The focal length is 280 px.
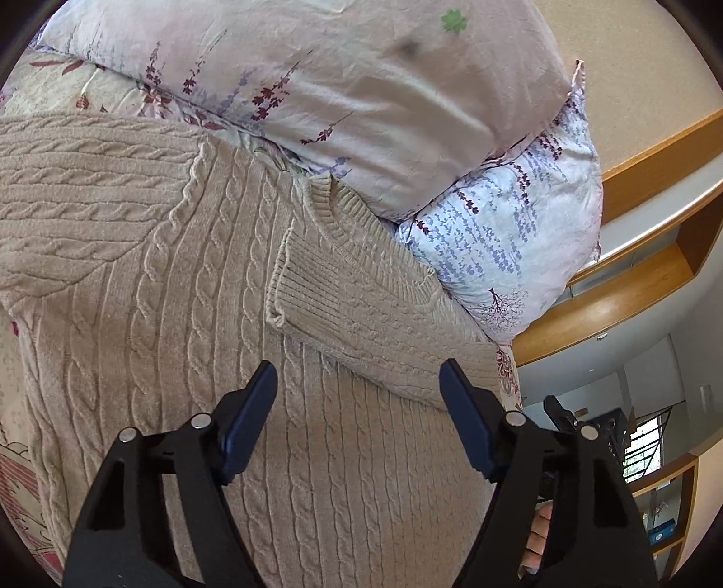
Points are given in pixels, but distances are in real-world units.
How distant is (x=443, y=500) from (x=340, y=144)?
334 mm

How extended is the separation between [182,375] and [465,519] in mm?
301

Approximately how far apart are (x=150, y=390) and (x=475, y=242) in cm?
35.9

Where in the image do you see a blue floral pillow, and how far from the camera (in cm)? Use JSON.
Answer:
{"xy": [511, 226], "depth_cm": 33.1}

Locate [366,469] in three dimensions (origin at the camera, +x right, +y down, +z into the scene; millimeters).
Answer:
(4, 115, 159)

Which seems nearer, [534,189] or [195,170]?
[195,170]

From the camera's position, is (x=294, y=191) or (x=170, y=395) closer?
(x=170, y=395)

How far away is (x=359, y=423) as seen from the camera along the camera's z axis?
173 millimetres

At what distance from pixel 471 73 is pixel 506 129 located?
0.100m

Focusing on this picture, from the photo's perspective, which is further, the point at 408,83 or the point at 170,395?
the point at 408,83

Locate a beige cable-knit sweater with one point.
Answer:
[181,326]

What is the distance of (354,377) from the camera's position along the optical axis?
189 millimetres

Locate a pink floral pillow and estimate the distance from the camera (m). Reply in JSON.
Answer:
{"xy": [316, 77], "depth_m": 0.151}

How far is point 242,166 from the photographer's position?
0.175 meters

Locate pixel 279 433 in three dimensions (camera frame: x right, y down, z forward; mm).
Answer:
(-42, 71, 127)

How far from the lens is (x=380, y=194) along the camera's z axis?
272 mm

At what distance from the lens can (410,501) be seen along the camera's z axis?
0.172m

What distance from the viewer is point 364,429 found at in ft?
0.569

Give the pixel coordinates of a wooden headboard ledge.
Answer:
(633, 281)

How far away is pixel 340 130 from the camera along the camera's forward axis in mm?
201

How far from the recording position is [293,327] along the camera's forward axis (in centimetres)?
16.3

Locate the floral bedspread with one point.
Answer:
(18, 462)
